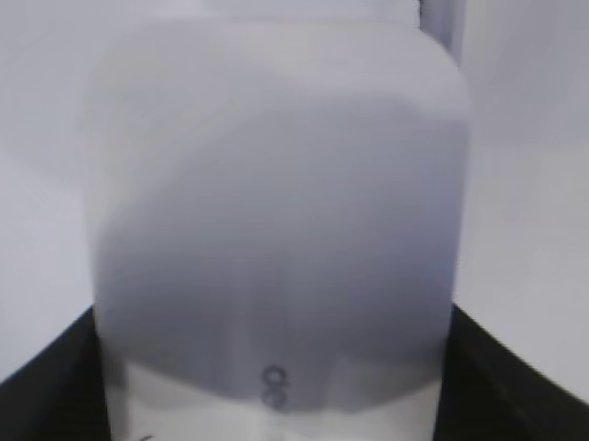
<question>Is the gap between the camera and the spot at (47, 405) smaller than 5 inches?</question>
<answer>yep</answer>
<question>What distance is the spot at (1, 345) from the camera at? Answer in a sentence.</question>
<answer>The distance from the camera to the spot at (1, 345) is 9.4 inches.</answer>
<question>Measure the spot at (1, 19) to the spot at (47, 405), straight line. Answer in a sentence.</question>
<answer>The distance of the spot at (1, 19) from the spot at (47, 405) is about 7.5 inches.</answer>
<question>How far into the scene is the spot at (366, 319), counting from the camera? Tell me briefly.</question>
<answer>The depth at the spot at (366, 319) is 3.9 inches.</answer>
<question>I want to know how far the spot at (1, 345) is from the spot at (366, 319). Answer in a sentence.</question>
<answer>From the spot at (1, 345) to the spot at (366, 319) it is 7.8 inches.</answer>
